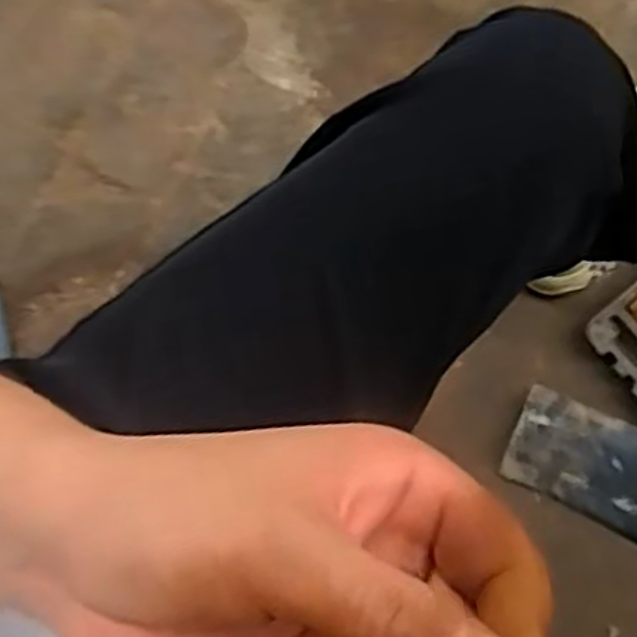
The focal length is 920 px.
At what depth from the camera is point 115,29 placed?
3.547 feet

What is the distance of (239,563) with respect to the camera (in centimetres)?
20.0

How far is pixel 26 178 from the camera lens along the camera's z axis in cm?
104.7

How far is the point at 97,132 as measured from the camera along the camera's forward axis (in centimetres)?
105.6

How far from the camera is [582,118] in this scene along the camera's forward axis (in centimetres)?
48.4

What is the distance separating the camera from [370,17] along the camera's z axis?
105.3cm

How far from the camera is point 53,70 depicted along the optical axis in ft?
3.521

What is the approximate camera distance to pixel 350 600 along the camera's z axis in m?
0.194

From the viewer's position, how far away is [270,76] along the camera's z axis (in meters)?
1.046
